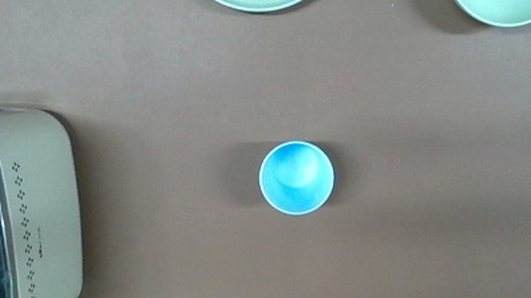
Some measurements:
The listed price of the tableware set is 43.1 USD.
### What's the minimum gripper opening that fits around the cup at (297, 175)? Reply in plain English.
A gripper closing on the cup at (297, 175) needs an opening of about 85 millimeters.

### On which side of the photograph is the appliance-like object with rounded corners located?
The left side

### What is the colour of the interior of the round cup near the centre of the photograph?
Bright blue

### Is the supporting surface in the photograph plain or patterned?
The supporting surface is plain.

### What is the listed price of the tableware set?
43.1 USD

